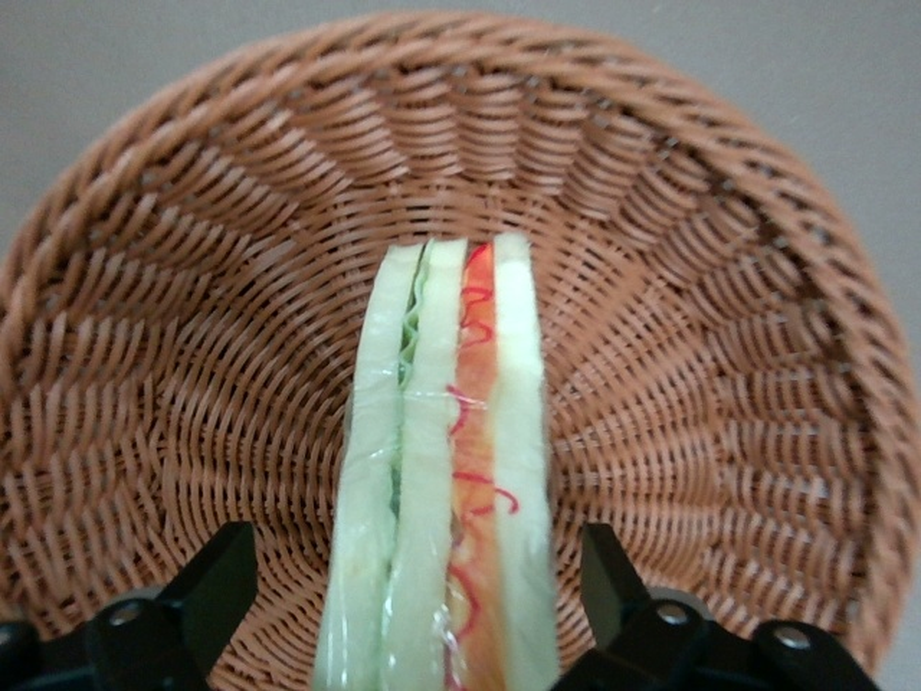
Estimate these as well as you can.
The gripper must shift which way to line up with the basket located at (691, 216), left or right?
Right.
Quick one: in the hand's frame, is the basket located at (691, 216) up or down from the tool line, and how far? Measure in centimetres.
Up 9.2 cm.
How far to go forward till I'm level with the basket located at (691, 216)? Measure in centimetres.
2.4 cm.
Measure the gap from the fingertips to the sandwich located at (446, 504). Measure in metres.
0.042 m.
